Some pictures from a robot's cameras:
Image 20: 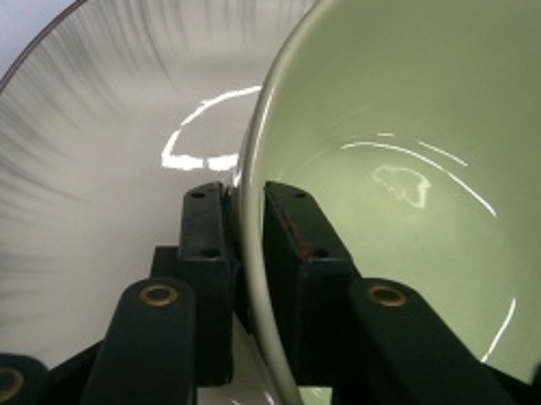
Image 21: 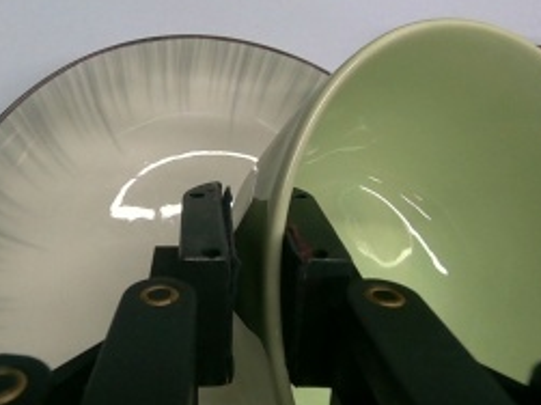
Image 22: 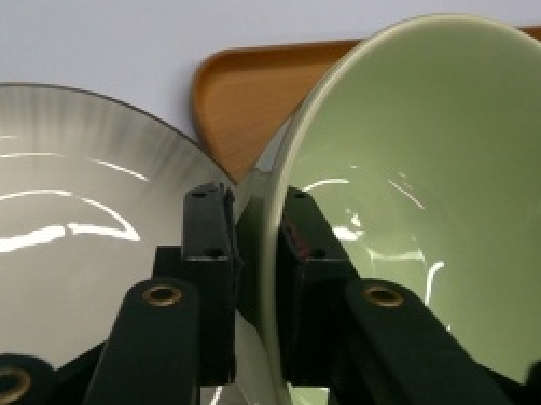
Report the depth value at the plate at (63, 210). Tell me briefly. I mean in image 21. 14.7 centimetres.
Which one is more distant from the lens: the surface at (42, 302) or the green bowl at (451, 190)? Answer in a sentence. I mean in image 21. The green bowl at (451, 190) is more distant.
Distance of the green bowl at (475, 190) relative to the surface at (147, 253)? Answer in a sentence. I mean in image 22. I get 12.1 centimetres.
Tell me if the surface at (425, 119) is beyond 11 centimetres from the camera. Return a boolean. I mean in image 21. True
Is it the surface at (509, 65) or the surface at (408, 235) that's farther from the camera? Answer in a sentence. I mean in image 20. The surface at (408, 235) is the more distant one.
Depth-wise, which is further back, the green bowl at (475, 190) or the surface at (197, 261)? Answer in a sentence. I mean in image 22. I'd go with the green bowl at (475, 190).
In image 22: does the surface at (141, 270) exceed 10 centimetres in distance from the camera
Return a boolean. True
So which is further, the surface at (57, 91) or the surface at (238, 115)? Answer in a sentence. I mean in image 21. The farther one is the surface at (238, 115).
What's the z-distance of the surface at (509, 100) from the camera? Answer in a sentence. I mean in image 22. I'd estimate 12.5 centimetres.
